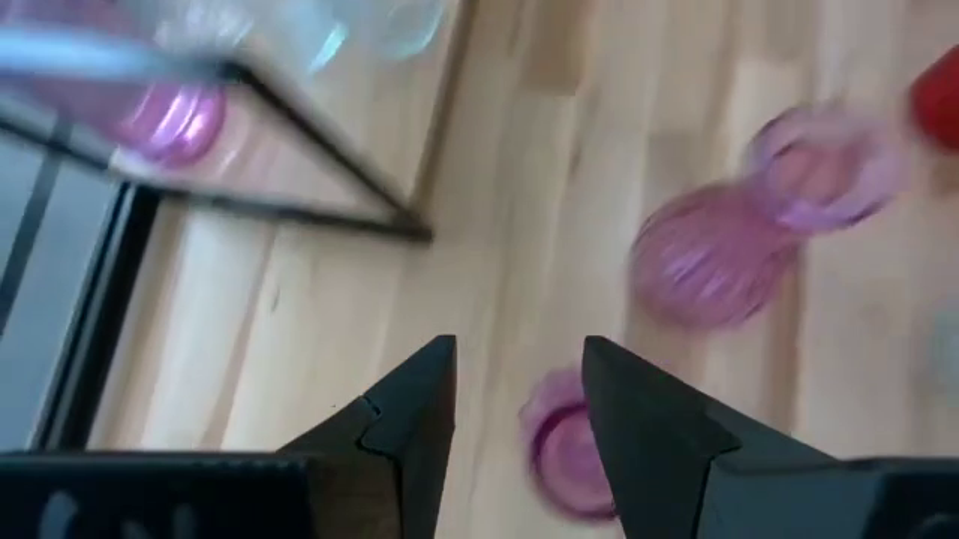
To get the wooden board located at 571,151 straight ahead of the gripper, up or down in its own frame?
Up.
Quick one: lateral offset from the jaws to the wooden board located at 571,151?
Right 4.2 centimeters.
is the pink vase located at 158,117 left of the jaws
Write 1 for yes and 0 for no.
1
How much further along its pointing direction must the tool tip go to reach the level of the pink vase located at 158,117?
16.3 centimeters.
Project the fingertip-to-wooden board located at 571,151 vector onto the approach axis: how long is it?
20.0 centimeters.
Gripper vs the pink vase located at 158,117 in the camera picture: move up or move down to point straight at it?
Up.
